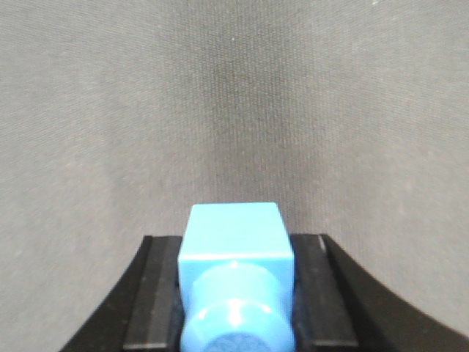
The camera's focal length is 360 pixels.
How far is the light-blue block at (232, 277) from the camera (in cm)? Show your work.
Physical span ≈ 2.7 cm
Edges: (180, 278), (293, 277)
Span in the image = sqrt((293 - 180)^2 + (278 - 277)^2) = 113 px
Depth = focal length * physical span / span in the image = 360 * 2.7 / 113 = 8.6 cm
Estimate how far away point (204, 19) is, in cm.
23.0
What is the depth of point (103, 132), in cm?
23.9
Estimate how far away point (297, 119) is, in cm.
23.2
